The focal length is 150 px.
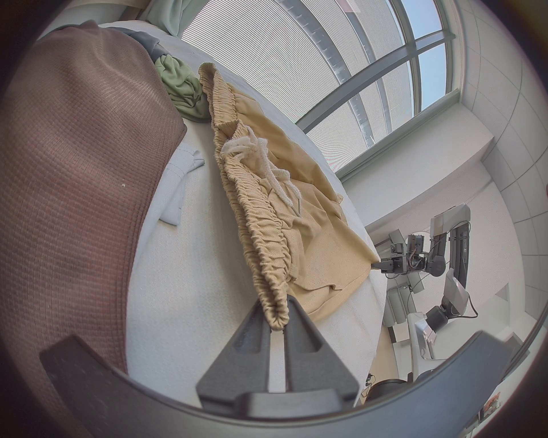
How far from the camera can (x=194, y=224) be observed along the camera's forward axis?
10.0 centimetres

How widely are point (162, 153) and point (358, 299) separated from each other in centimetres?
37.9

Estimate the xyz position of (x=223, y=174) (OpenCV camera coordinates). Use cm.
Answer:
(-4.1, -3.6, 11.2)

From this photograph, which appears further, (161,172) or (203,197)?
(203,197)

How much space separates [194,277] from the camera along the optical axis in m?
0.081

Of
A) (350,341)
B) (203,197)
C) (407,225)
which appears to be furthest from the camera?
(407,225)

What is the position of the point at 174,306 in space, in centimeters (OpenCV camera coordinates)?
(-5.5, 4.7, 6.4)

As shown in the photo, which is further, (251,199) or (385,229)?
(385,229)

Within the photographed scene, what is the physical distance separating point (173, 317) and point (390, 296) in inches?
106.29

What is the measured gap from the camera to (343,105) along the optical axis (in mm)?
1163

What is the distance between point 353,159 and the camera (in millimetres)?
1888

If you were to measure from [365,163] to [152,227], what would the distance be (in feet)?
7.767

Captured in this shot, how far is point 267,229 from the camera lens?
0.088 meters

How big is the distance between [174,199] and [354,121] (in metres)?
1.936

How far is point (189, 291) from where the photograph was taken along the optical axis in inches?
2.94

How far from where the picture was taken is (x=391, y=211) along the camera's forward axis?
163.2 centimetres

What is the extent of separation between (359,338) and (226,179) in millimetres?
310

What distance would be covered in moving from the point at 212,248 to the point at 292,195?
9.8 centimetres

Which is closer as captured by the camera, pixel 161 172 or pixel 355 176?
pixel 161 172

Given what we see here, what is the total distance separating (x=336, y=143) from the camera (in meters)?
1.587

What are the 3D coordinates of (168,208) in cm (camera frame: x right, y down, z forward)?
(-7.2, -0.8, 8.8)

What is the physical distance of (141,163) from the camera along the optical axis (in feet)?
0.217

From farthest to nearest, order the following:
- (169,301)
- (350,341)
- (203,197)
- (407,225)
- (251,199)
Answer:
(407,225) → (350,341) → (203,197) → (251,199) → (169,301)
